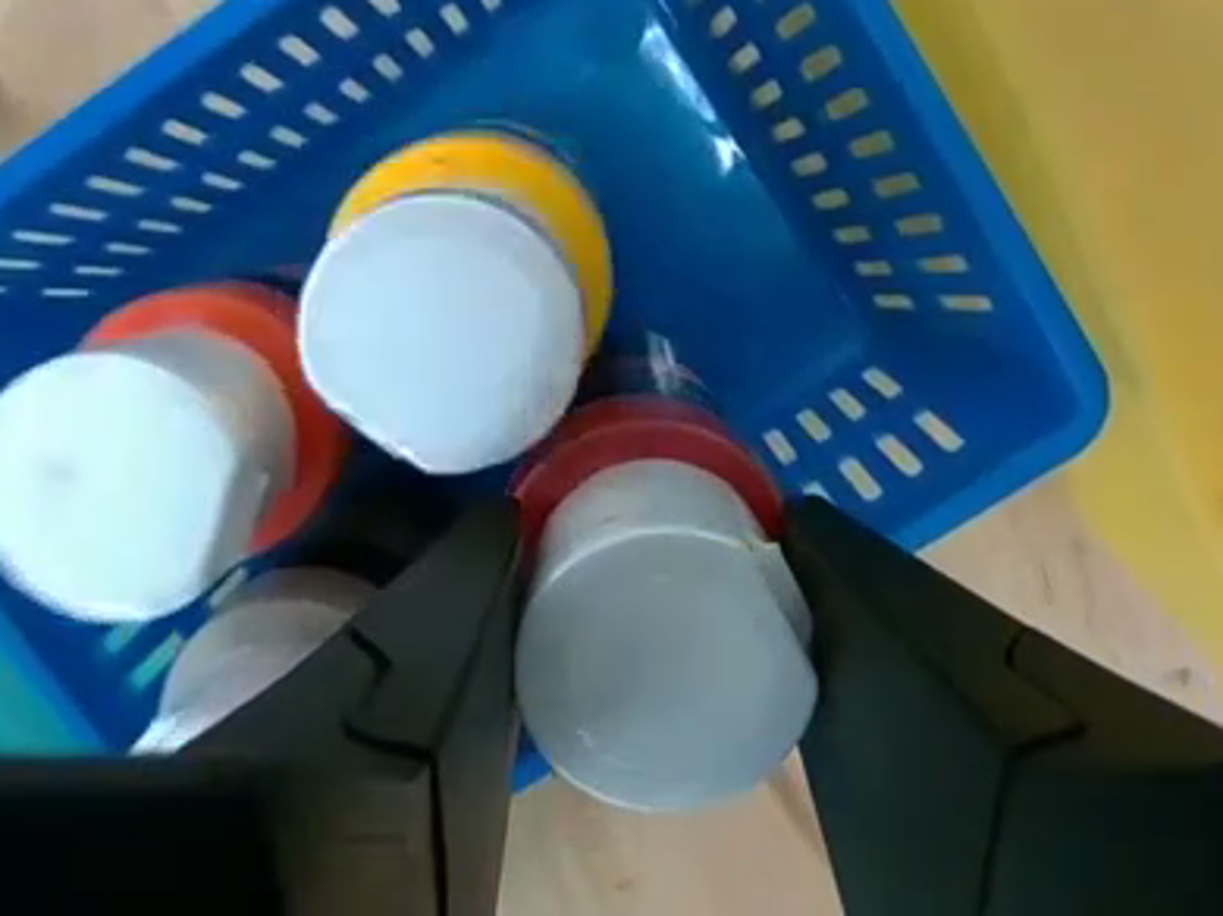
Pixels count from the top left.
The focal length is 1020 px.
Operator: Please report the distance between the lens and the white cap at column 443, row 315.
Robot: 94 millimetres
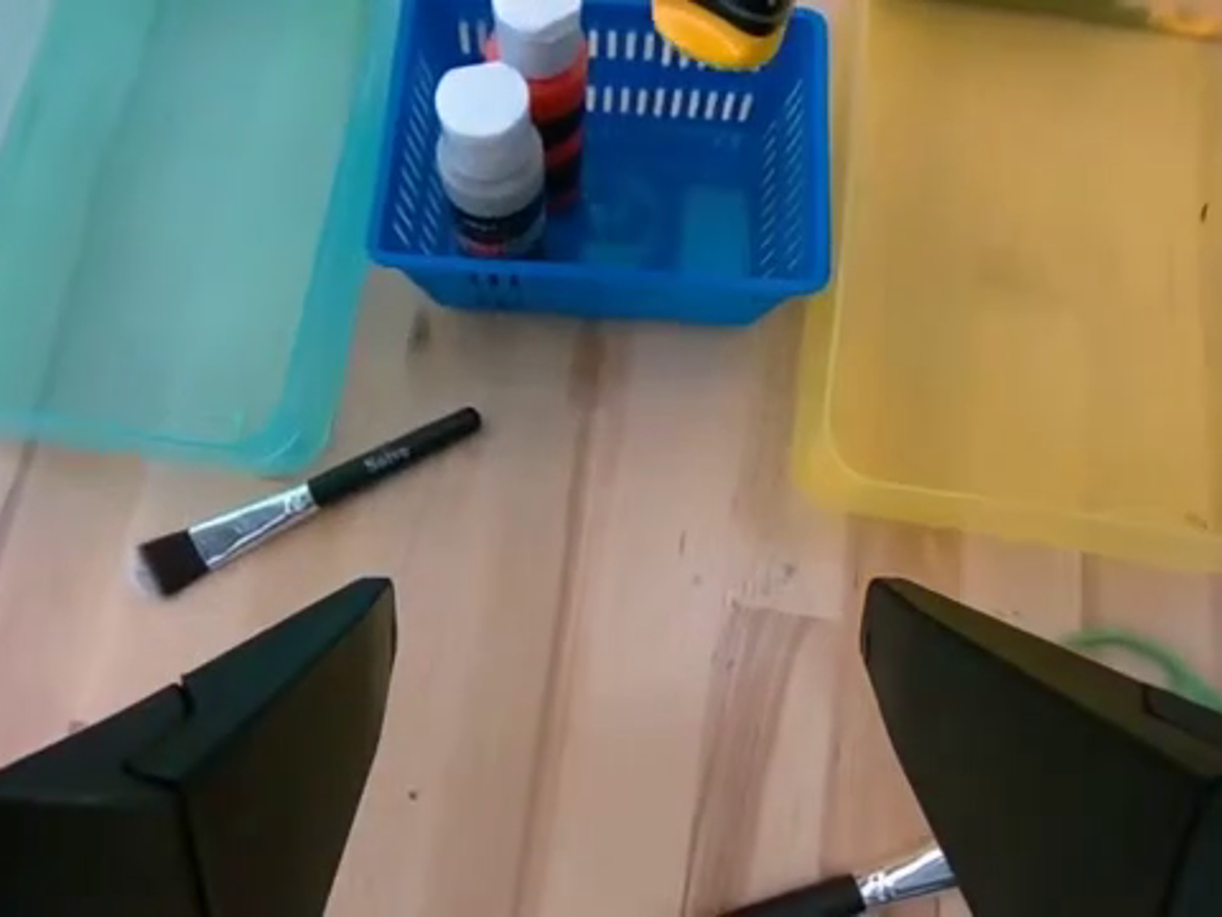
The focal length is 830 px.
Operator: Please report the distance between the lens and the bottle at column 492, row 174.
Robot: 247 millimetres
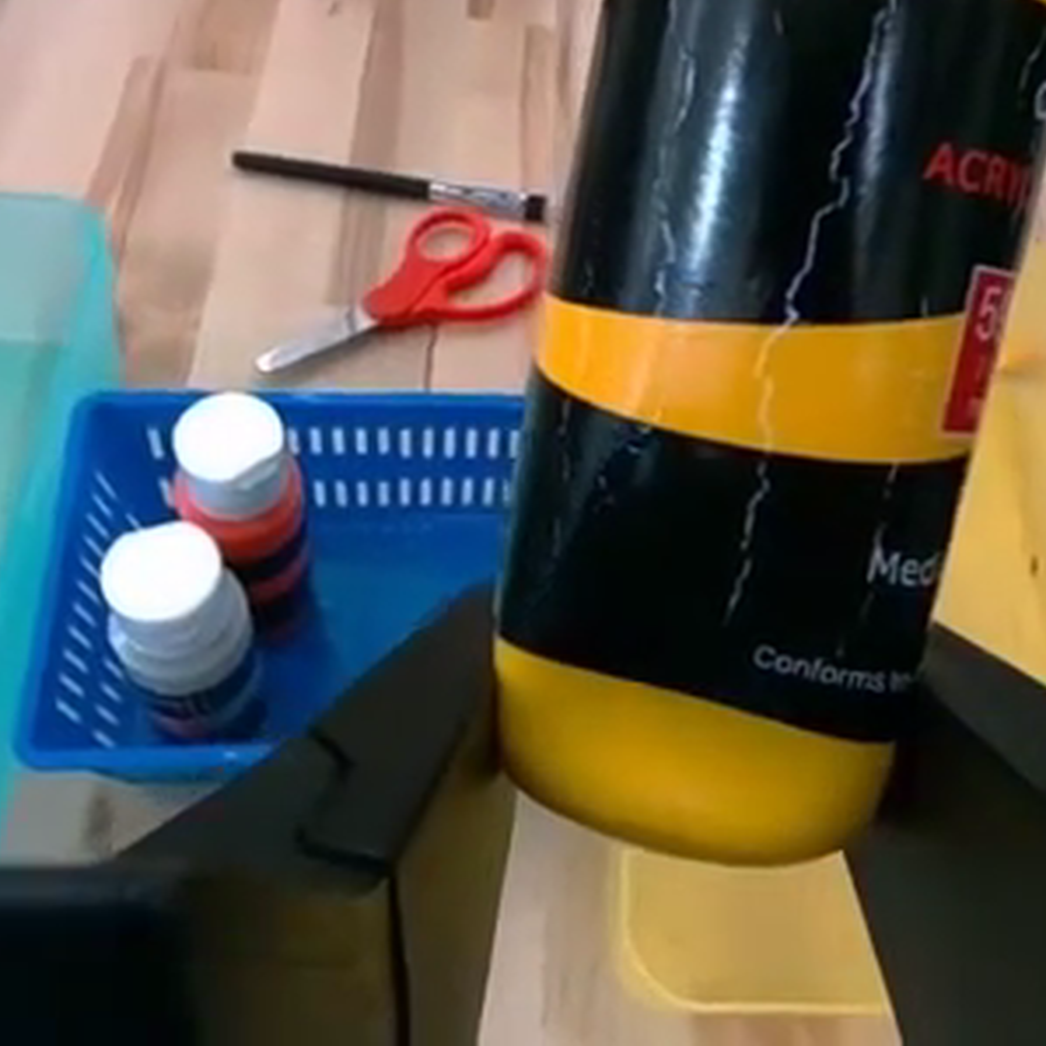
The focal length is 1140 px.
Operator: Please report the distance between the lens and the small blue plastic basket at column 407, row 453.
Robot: 367 millimetres
